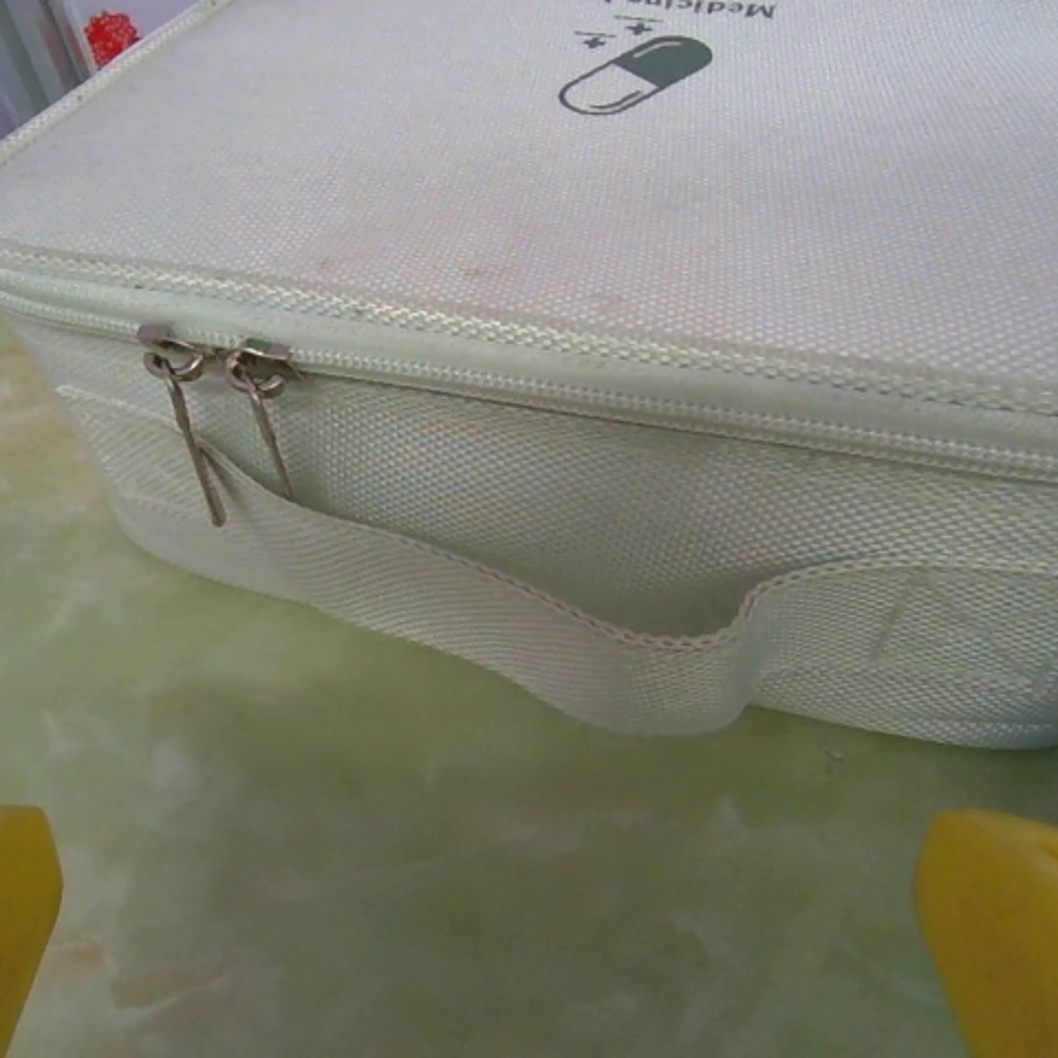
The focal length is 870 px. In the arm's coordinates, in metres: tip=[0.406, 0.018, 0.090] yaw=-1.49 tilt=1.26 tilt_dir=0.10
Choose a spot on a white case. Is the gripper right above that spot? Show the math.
White case: at (735, 362)
Spot straight below the gripper: (513, 995)
Offset right in the picture ≈ 0.035 m
Offset up in the picture ≈ 0.055 m
Picture right, in the arm's axes = (cos(yaw), sin(yaw)) = (cos(-1.49), sin(-1.49)) = (0.081, -0.997)
Picture up, in the arm's axes = (-sin(yaw), cos(yaw)) = (0.997, 0.081)
Move = offset right × picture right + offset up × picture up = 0.035 × (0.081, -0.997) + 0.055 × (0.997, 0.081) = (0.058, -0.030) m
Target = tip + move = (0.406, 0.018) + (0.058, -0.030) = (0.464, -0.012) m
Distance to move = √(0.058² + (-0.030)²) = 0.065 m
Lined up (within 0.02 m)? 0.065 ≥ 0.02, so no
